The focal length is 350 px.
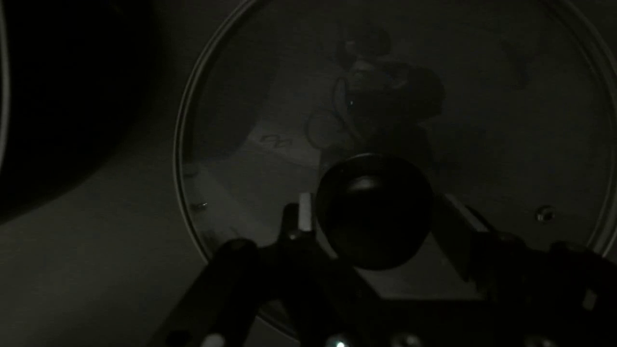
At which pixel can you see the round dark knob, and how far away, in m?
(373, 211), 0.158 m

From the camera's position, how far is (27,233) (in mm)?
287

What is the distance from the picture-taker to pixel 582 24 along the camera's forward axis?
16.3 centimetres

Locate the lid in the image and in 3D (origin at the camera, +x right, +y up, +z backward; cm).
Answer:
(486, 153), at (9.7, 1.2, -19.5)

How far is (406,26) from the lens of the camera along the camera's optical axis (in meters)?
0.180

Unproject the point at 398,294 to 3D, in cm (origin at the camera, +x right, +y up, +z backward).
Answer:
(5.9, -8.1, -23.9)

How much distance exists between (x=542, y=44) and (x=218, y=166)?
0.189 metres

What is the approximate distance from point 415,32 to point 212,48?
0.108 m

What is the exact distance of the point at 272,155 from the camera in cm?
21.9

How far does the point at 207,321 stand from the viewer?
0.084 meters

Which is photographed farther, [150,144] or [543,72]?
[150,144]

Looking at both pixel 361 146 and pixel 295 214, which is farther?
pixel 361 146

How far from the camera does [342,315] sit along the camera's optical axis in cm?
8.3

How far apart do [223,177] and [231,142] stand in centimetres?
2.5

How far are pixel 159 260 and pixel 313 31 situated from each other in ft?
0.659

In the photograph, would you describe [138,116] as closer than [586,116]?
No

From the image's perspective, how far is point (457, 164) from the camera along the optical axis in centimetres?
20.1

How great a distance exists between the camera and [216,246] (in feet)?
0.791

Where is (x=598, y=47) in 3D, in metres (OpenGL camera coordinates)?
(0.135, 0.060, -0.165)
